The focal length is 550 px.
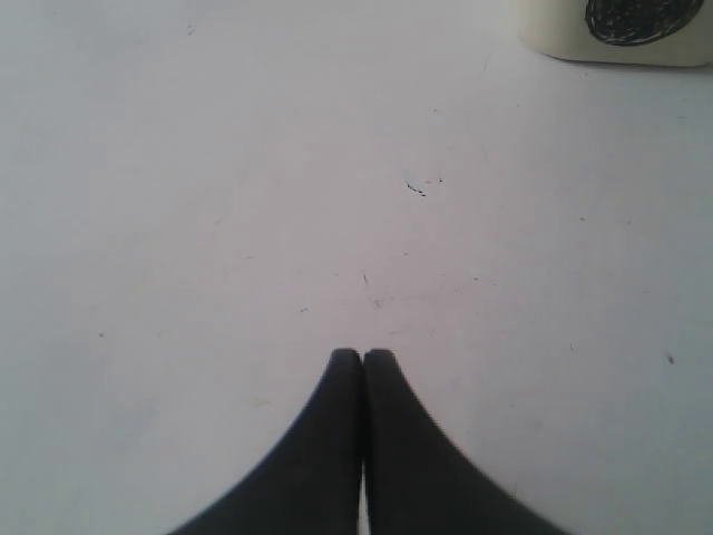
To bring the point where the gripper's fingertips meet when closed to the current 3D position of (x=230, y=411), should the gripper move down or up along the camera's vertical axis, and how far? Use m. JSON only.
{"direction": "down", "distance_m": 0.038}

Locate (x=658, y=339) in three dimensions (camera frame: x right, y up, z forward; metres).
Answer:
(0.134, -0.043, 0.245)

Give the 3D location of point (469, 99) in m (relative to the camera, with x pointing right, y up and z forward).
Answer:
(0.077, 0.096, 0.370)

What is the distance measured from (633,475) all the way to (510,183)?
162 millimetres

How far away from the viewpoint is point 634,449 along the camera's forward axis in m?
0.213

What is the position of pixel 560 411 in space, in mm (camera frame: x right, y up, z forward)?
(83, -68, 223)

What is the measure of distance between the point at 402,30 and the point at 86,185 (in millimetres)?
261

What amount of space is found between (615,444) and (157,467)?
0.582ft

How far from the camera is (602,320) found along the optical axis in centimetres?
25.2

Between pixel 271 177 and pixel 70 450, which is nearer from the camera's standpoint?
pixel 70 450

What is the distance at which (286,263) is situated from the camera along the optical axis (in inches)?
11.03

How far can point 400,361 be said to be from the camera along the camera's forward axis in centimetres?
24.0

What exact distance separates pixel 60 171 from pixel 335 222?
0.176 m

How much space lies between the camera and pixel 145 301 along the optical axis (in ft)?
0.878

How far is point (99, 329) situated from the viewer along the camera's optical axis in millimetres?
258

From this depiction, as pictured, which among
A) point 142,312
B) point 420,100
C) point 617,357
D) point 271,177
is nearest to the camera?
point 617,357

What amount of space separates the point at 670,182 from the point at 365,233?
0.175m

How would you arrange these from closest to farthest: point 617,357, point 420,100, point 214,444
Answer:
point 214,444 < point 617,357 < point 420,100

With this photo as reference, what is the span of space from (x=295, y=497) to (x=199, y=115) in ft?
1.119

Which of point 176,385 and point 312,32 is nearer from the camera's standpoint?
point 176,385

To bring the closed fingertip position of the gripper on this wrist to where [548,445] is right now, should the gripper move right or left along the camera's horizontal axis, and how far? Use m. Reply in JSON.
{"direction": "right", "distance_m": 0.074}

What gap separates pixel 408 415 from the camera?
0.288ft

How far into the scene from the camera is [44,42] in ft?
1.468

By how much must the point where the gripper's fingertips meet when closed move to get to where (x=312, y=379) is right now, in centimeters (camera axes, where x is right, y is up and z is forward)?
(-2.0, -2.7, 11.7)

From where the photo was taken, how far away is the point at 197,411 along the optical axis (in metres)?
0.229

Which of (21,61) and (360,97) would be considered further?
(21,61)

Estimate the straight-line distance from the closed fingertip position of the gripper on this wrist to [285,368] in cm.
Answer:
12.7
